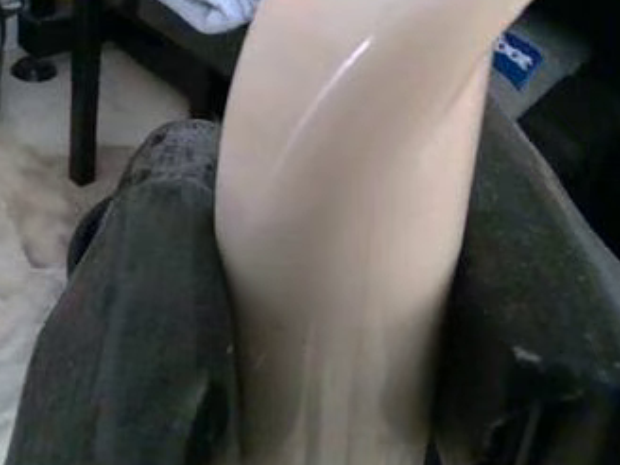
Operator: From the camera, how far is the point at column 392, row 424?
Robot: 2.9 inches
Operator: How far away does the point at column 297, row 456 sit from the point where this was shot?
Robot: 3.0 inches
Operator: What is the direct line distance between the point at column 456, row 193 and the point at column 256, row 310?
Robot: 0.8 inches
Operator: Can you tell how far the point at column 456, row 193 is from the camera?
Robot: 2.4 inches
Operator: For the log: distance between the point at column 267, row 327 and the point at column 295, row 337?
Robot: 0.1 inches
Operator: camera to the point at column 295, row 337 distance pls
Robot: 2.6 inches
Operator: What's the distance from my viewpoint to the point at column 267, row 327?
Robot: 2.6 inches
Operator: The point at column 392, row 424 to the point at column 545, row 186, how far?
Robot: 1.0 inches
